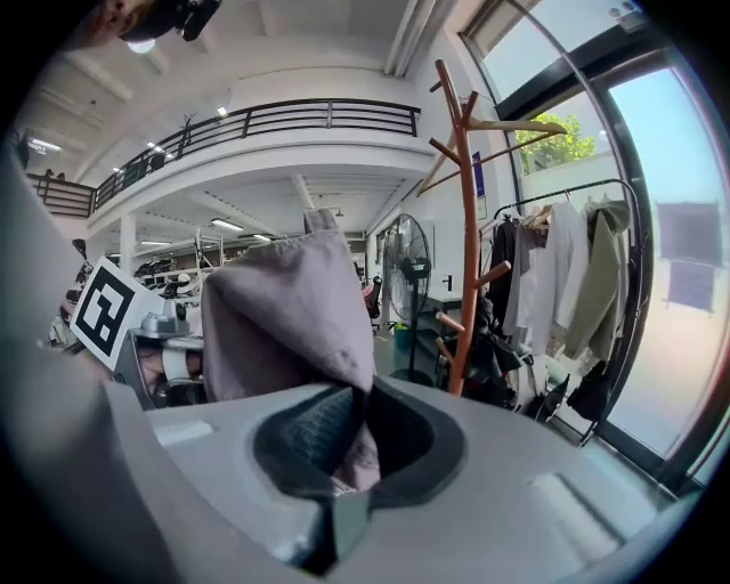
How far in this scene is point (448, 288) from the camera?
5.854 ft

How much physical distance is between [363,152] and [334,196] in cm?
167.0

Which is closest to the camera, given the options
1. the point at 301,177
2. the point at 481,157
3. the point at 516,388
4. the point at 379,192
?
the point at 516,388

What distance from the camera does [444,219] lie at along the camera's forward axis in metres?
1.879

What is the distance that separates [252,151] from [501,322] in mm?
3074

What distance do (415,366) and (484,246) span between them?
133.8 cm

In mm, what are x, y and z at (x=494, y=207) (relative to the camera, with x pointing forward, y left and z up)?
(1138, -1040, 719)

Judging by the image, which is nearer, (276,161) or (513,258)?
(513,258)

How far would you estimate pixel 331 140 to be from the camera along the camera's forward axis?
162.7 cm

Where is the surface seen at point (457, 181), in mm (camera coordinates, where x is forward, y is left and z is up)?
(1516, -958, 1196)

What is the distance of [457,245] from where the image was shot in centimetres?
169.0

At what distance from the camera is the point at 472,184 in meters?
0.304

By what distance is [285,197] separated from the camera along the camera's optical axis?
10.165 feet

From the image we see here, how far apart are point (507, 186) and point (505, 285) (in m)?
0.936

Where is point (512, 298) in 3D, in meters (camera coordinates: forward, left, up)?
(0.864, -0.878, -0.022)

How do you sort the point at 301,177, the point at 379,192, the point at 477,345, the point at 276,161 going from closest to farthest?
the point at 477,345 < the point at 276,161 < the point at 301,177 < the point at 379,192

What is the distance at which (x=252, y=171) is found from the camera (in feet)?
5.324

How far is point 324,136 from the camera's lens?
1.596m

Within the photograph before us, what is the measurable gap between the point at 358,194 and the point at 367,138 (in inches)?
64.20

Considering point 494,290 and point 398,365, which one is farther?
point 398,365

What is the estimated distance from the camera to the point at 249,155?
1552mm

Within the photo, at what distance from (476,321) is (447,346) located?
0.369ft

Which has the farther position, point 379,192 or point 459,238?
point 379,192
